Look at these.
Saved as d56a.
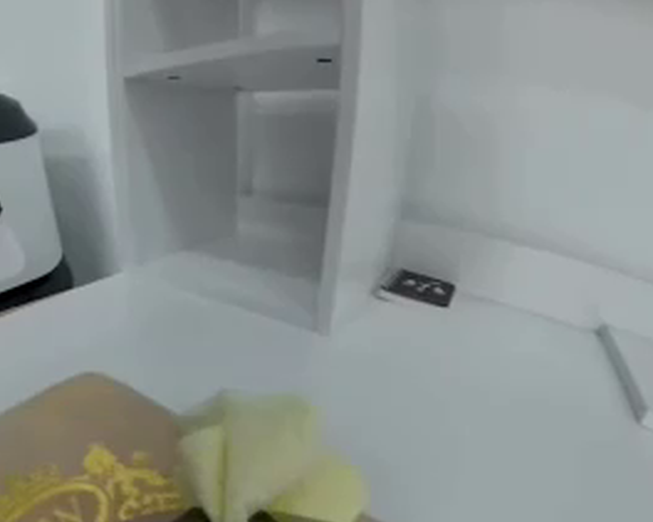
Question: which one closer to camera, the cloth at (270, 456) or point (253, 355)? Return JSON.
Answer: {"result": "cloth at (270, 456)"}

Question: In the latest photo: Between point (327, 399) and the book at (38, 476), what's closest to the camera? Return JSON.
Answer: {"result": "book at (38, 476)"}

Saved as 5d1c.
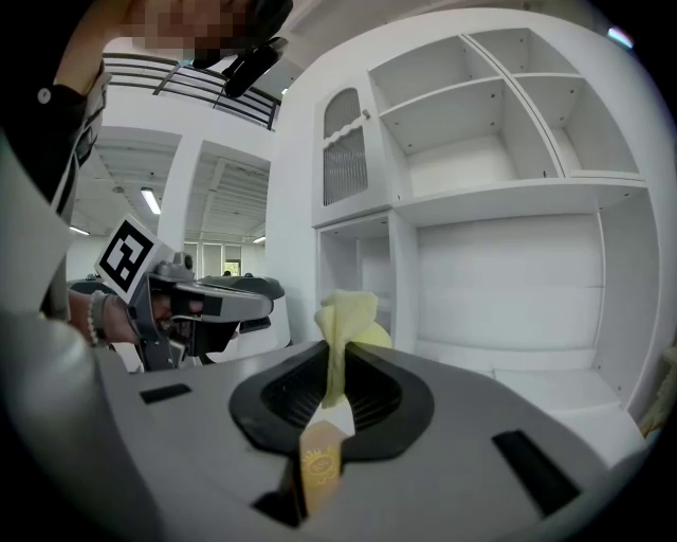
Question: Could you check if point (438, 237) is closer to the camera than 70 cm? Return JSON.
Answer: {"result": true}

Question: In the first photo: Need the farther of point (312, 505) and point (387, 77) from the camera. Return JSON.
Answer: {"result": "point (387, 77)"}

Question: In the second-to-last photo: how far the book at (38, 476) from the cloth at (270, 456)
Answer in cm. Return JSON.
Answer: {"result_cm": 10}

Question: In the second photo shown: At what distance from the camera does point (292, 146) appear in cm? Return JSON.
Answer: {"result_cm": 121}

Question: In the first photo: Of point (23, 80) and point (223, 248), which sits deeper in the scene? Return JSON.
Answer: {"result": "point (23, 80)"}

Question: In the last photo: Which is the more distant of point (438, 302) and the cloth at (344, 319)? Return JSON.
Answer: {"result": "point (438, 302)"}

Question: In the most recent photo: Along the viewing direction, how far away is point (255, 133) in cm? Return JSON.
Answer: {"result_cm": 136}

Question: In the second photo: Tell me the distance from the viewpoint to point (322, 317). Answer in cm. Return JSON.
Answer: {"result_cm": 11}

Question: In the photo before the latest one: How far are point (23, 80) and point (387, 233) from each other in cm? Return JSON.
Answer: {"result_cm": 117}

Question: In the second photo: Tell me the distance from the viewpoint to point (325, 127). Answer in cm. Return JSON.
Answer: {"result_cm": 52}

